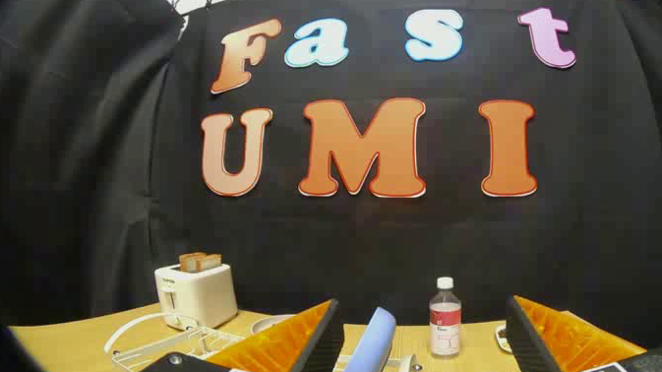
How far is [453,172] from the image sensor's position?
782 mm

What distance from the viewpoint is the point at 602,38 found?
0.70 meters

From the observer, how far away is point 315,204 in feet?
2.89

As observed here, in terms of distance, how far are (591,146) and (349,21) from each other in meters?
0.91

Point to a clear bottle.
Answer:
[446, 316]

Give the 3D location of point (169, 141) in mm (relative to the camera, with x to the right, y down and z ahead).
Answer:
(-617, -175, 1089)

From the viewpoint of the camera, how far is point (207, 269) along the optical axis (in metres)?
0.69

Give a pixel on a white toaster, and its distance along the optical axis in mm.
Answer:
(197, 295), 606 mm

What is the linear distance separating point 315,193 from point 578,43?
1.02 meters

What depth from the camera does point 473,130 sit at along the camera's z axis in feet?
2.57

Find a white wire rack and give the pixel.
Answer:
(160, 346)

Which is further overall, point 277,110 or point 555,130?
point 277,110

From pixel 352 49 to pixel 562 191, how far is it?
79.7 cm

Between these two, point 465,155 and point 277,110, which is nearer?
point 465,155

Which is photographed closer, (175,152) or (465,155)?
(465,155)

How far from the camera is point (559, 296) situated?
0.65 meters

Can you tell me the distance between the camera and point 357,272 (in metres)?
0.82

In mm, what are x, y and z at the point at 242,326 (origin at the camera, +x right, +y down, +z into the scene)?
(-239, 384, 701)

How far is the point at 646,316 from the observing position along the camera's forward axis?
1.722 feet

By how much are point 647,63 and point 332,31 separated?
114.5cm

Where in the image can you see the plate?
(368, 362)
